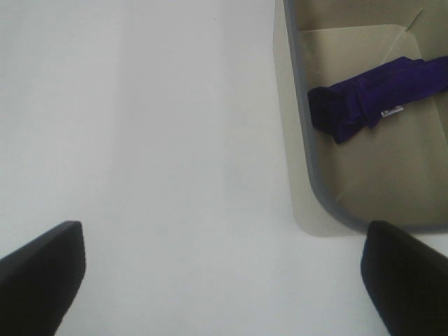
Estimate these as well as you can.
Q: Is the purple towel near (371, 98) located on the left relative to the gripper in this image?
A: No
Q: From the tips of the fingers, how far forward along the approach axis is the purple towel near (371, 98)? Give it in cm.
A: 30.2 cm
